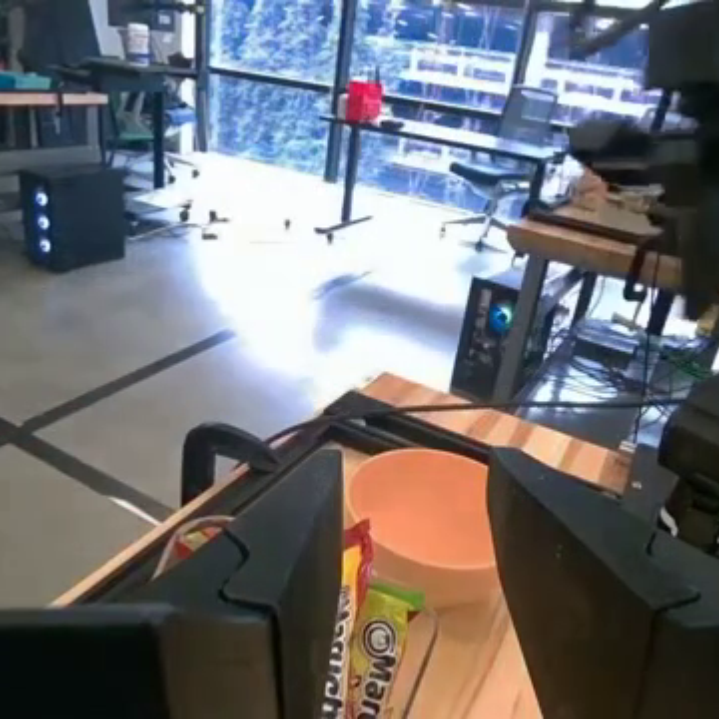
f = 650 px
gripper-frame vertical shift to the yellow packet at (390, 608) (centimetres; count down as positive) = 20
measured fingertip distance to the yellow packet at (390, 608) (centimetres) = 29
